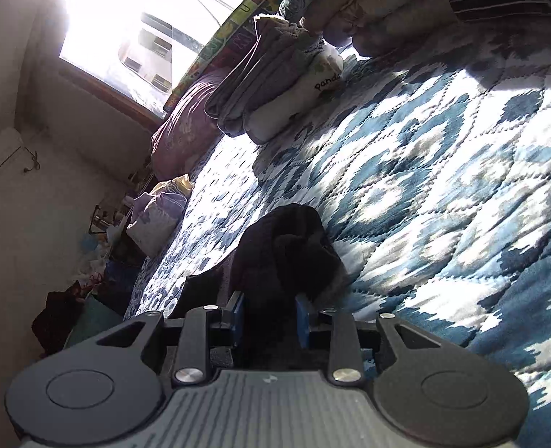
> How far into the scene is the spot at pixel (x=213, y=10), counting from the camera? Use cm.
127.1 centimetres
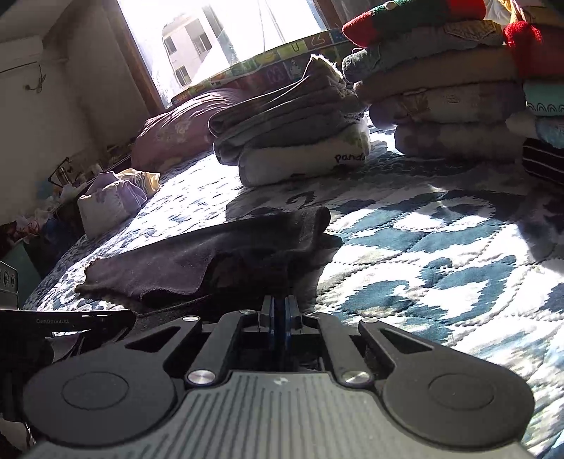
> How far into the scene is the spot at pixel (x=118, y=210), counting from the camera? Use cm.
71.2 centimetres
